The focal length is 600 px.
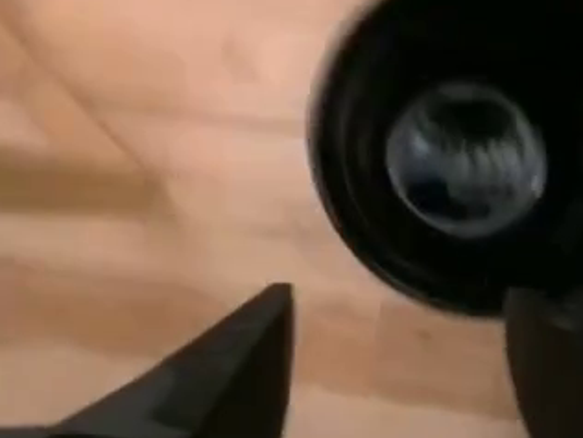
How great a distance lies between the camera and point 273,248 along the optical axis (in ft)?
0.922

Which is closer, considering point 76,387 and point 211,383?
point 211,383

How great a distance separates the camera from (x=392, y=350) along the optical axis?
0.269 m

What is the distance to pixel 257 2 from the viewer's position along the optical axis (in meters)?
0.283

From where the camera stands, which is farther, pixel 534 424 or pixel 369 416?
pixel 369 416

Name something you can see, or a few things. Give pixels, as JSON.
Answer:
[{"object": "black mug", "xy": [497, 133]}]

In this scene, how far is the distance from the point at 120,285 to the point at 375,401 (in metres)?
0.131

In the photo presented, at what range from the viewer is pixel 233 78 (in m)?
0.286

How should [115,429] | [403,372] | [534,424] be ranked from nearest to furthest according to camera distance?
1. [115,429]
2. [534,424]
3. [403,372]

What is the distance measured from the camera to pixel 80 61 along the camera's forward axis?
0.293 meters

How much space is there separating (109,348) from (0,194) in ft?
0.301

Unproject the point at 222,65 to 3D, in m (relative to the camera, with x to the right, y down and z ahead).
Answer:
(-0.032, -0.073, 0.286)

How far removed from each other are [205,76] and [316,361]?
0.143 metres

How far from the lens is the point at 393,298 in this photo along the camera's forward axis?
271mm

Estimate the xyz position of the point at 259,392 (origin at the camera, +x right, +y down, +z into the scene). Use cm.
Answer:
(-0.4, 2.3, 8.1)

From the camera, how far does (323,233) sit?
277 mm

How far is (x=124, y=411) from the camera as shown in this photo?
6.5cm

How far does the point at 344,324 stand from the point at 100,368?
11.7 centimetres
